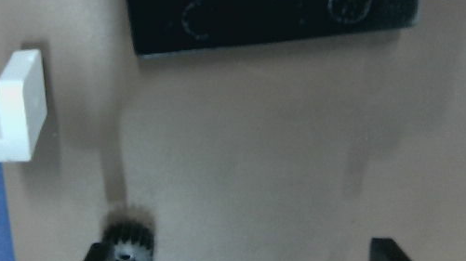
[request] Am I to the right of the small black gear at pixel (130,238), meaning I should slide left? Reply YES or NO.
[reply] YES
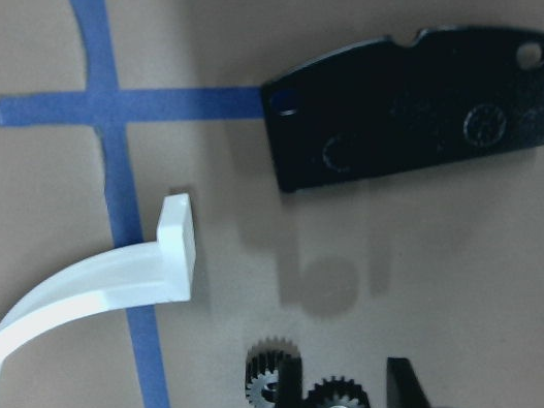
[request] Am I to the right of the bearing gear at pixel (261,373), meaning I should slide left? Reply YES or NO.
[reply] YES
